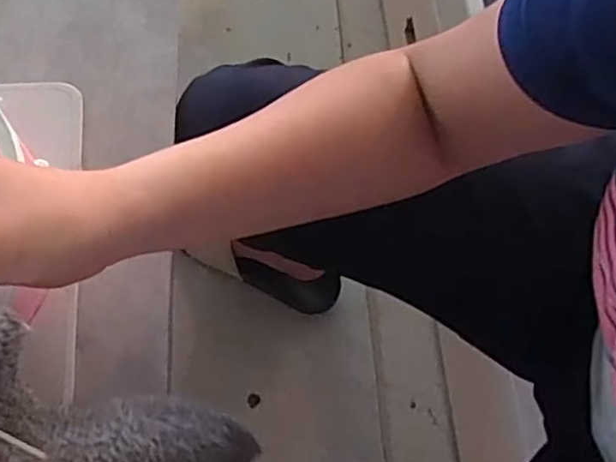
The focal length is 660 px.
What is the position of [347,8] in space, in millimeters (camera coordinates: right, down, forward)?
(61, -352, 1030)

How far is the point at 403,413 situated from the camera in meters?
0.866

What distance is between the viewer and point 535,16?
0.295 metres

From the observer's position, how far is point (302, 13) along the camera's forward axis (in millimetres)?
1023

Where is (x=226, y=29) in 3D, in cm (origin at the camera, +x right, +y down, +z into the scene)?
(-12.4, -31.0, 97.7)

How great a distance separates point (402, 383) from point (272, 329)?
0.167 metres

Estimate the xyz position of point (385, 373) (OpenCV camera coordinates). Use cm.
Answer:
(8.6, 16.7, 87.2)

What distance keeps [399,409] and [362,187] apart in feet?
1.851

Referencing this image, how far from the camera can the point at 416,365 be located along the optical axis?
0.876 metres

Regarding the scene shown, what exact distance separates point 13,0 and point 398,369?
0.637 metres

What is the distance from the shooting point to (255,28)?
3.254 ft

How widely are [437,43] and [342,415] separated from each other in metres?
0.592

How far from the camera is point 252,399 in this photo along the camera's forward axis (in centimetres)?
83.9

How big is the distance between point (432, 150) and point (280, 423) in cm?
56.3

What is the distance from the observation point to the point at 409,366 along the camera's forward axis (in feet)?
2.872

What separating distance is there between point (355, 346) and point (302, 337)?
65 mm

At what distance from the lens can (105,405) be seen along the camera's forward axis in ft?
1.100

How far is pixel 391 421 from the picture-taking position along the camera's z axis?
86.4 centimetres
